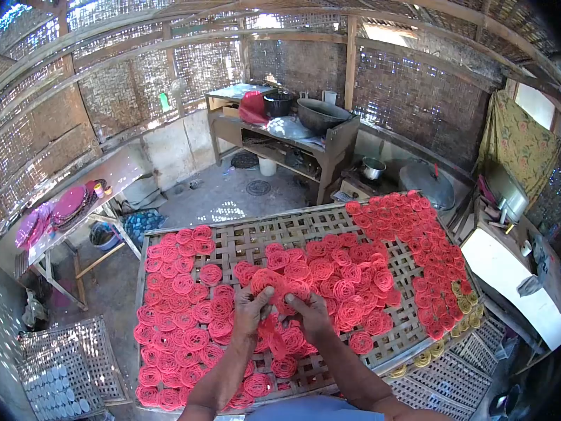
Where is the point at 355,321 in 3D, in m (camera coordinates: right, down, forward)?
(0.198, 0.286, 0.480)

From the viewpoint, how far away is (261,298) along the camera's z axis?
36.0cm

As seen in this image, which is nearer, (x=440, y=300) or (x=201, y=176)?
(x=440, y=300)

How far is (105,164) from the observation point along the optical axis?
1.358 metres

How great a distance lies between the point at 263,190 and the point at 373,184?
1.093 m

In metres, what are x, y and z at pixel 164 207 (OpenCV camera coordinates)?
(-1.164, -0.028, 1.953)

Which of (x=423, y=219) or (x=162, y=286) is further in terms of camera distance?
(x=423, y=219)

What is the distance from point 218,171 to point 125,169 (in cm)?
119.2

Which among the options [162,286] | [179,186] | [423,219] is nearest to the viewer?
[162,286]

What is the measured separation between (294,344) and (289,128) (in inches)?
59.00

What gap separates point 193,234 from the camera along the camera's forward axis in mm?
670

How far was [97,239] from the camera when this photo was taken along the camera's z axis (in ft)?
4.685

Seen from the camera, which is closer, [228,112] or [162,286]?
[162,286]

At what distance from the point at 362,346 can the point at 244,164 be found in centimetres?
223.1

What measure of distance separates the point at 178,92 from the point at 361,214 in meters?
1.975

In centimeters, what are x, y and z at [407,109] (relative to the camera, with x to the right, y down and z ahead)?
(99.7, -76.7, 132.0)

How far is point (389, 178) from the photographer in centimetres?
142.6

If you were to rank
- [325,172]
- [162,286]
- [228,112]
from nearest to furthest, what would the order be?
[162,286], [325,172], [228,112]

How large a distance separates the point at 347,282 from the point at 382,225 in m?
0.293

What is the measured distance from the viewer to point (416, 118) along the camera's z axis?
4.266 ft

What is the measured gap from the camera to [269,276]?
37.9 cm

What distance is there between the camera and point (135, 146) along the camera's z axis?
1.560m

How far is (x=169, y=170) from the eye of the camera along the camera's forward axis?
2.014m
